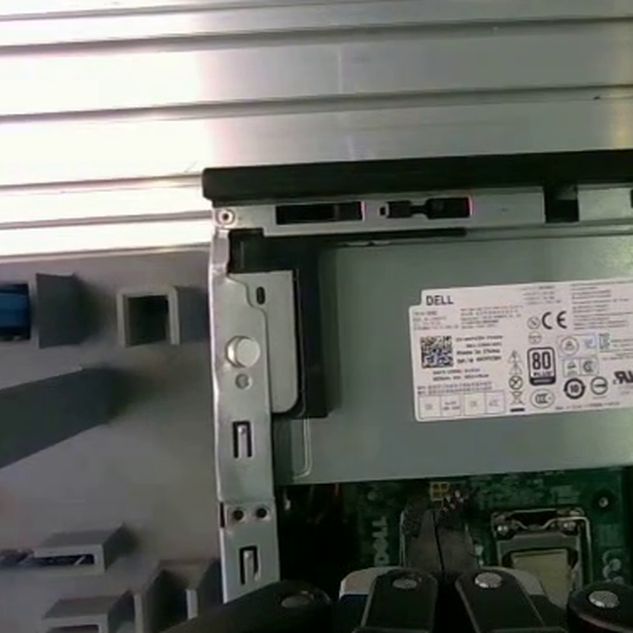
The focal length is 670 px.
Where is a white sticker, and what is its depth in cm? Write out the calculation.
Pixel: (538, 348)
Edges: (526, 284), (534, 413)
Apparent size = sqrt((534 - 526)^2 + (413 - 284)^2) = 129 px
Real size: about 4.2 cm
Depth = focal length * real size / apparent size = 670 * 4.2 / 129 = 21.8 cm
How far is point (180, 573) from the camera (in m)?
0.360
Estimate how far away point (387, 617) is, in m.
0.103
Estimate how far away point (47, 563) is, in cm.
34.0
